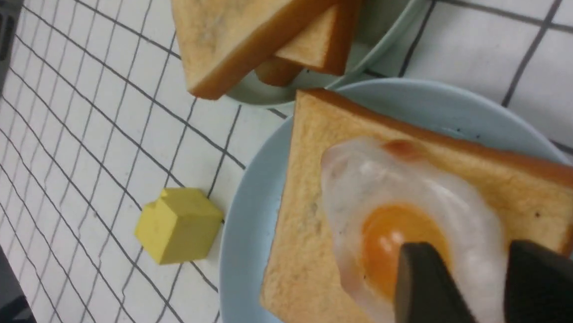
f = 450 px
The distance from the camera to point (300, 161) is 20.6 cm.
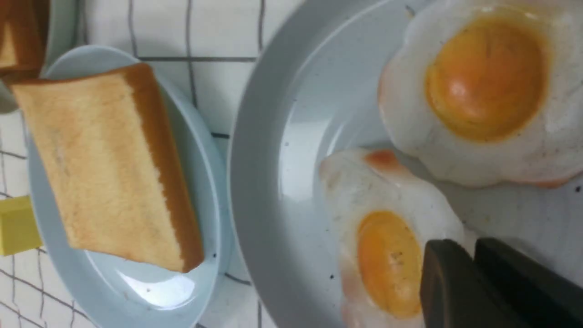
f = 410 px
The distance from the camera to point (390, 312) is 15.7 cm.
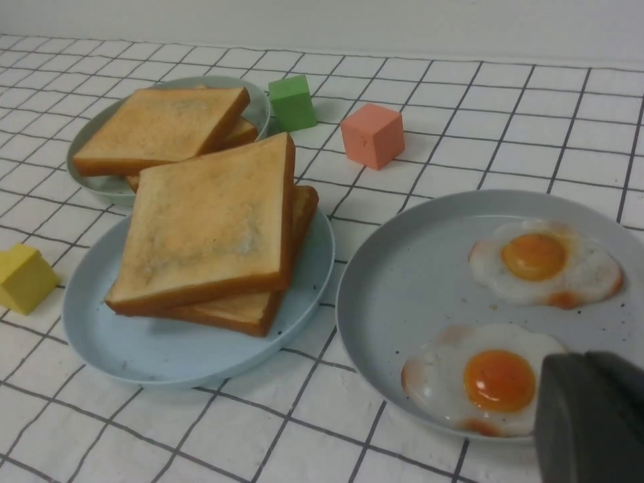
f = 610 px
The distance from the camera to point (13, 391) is 39.7 cm.
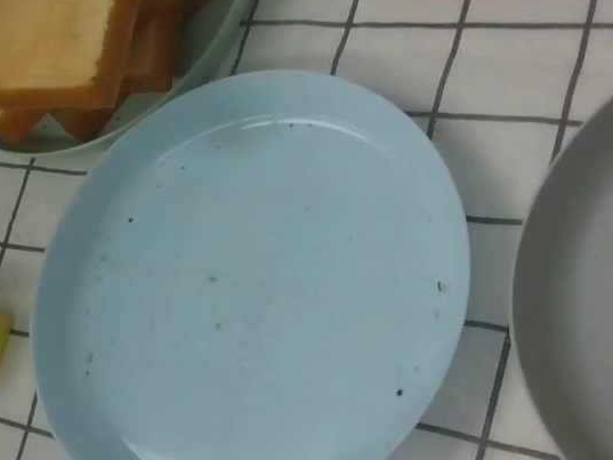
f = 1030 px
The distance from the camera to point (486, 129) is 41.0 cm.
